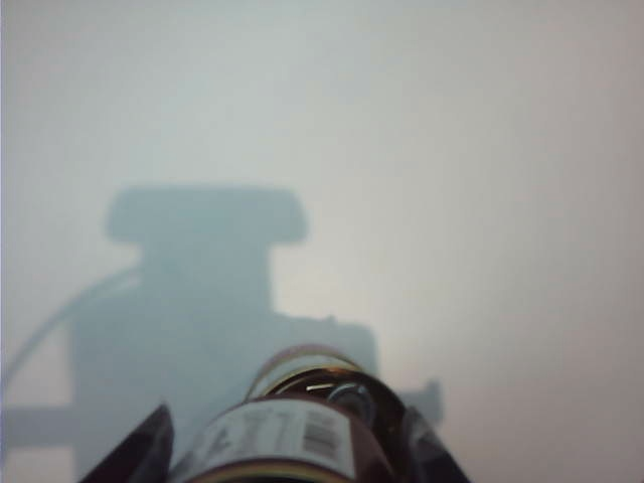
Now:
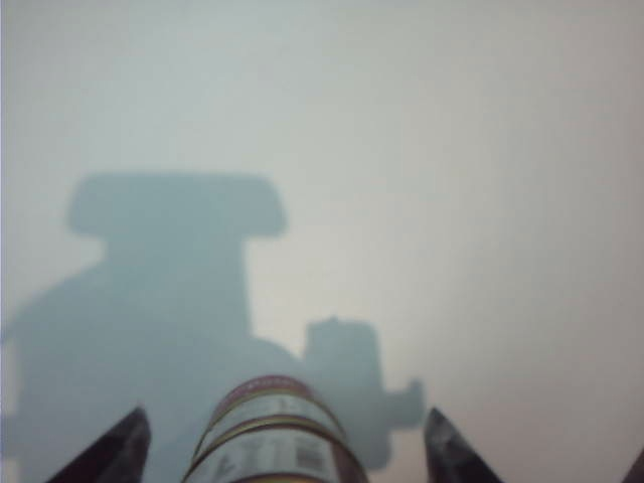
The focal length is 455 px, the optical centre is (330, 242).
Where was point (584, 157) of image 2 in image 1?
[617, 151]
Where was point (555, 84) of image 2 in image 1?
[590, 80]
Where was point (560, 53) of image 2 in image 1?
[595, 52]
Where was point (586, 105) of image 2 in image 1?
[619, 101]
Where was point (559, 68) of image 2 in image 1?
[594, 66]
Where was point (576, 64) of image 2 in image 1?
[610, 62]
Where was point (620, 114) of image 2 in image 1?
out of view
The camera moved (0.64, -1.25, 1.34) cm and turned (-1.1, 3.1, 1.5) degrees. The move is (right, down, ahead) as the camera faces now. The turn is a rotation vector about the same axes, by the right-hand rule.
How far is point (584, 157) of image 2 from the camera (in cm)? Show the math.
In image 1: (617, 151)
Lens distortion: small
Corrected for the turn = (617, 151) rotated by (1.1, -3.1, -1.5) degrees = (582, 138)
Parallax in y = 138 - 157 = -19 px
Pixels from centre = 138 - 242 = -104 px
Depth = (focal length * move down - pixels from centre * move ahead) / parallax = (455 * (-1.25) - (-104) * 1.34) / (-19) = (-568.75 - (-139.36)) / (-19) = -429.39 / (-19) = 22.6 cm
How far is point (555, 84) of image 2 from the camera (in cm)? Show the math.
In image 1: (590, 80)
Lens distortion: small
Corrected for the turn = (590, 80) rotated by (1.1, -3.1, -1.5) degrees = (556, 69)
Parallax in y = 69 - 84 = -15 px
Pixels from centre = 69 - 242 = -173 px
Depth = (focal length * move down - pixels from centre * move ahead) / parallax = (455 * (-1.25) - (-173) * 1.34) / (-15) = (-568.75 - (-231.82)) / (-15) = -336.93 / (-15) = 22.5 cm
